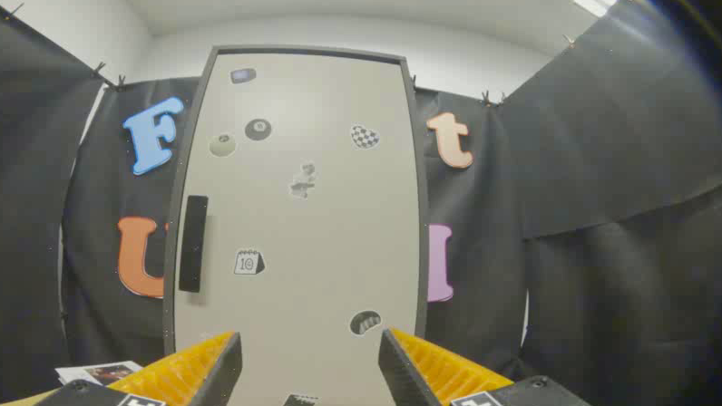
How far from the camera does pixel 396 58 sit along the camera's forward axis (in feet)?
1.64

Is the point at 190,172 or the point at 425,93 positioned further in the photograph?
the point at 425,93

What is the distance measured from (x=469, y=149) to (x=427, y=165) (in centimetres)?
19.2

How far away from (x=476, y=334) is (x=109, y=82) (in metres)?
1.71

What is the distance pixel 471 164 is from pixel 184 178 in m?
0.92

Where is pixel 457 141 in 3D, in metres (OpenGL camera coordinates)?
(0.365, 0.258, -1.023)

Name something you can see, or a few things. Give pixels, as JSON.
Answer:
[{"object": "shoe cabinet", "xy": [301, 251]}]

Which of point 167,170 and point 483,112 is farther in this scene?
point 483,112

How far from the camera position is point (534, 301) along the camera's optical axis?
0.86 m

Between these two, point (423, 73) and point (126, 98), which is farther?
point (423, 73)

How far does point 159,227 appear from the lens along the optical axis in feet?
2.19

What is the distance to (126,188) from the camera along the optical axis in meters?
0.67

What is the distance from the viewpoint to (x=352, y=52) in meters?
0.48

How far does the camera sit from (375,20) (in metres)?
1.20

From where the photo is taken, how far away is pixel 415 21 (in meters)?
1.21

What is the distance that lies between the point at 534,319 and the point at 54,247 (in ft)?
5.45

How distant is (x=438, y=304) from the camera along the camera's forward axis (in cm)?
89.3

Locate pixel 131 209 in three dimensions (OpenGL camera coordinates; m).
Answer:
(-0.663, -0.013, -0.660)
